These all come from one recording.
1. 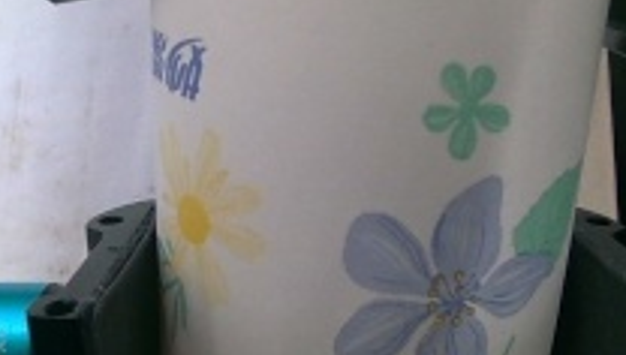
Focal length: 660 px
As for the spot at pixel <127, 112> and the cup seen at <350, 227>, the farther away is the spot at pixel <127, 112>.
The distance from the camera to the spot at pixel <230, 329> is 7.0cm.
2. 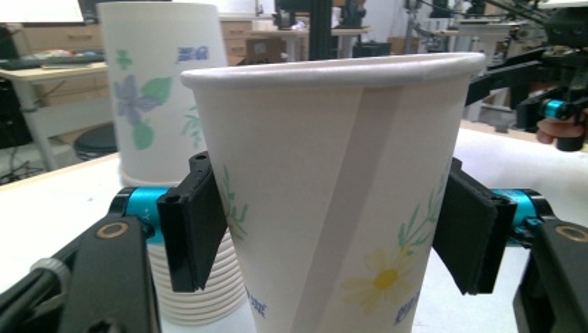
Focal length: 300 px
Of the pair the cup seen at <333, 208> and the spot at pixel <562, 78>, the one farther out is the spot at pixel <562, 78>.
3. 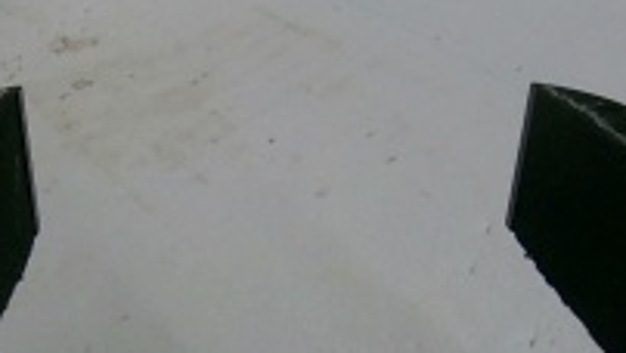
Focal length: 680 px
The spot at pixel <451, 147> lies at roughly 26.1cm from the camera.
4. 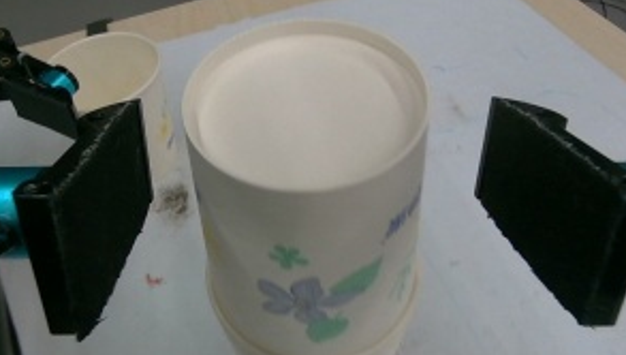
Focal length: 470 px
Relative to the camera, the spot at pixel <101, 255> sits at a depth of 8.2cm.
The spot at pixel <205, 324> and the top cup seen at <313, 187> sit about 18.8cm from each other.
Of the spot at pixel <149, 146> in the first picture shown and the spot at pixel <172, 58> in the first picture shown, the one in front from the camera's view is the spot at pixel <172, 58> in the first picture shown.
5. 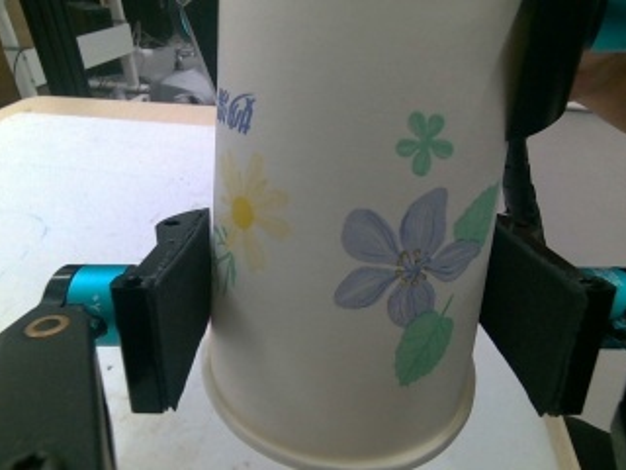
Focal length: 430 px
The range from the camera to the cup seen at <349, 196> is 6.6cm.
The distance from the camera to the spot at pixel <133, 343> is 7.2cm.
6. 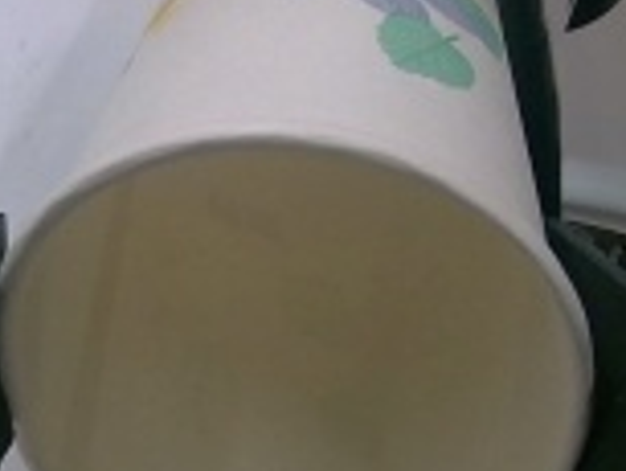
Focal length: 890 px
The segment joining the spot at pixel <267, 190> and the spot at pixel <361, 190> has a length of 0.7cm.
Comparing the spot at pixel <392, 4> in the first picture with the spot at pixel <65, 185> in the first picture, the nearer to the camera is the spot at pixel <392, 4> in the first picture.
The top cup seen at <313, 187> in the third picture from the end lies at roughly 8.8cm from the camera.
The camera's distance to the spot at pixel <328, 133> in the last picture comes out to 6.9cm.
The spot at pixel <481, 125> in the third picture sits 27.2cm from the camera.
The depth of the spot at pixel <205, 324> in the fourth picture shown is 25.0cm.
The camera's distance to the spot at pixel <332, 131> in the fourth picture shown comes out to 9.8cm.
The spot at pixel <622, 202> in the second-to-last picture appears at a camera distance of 146.3cm.
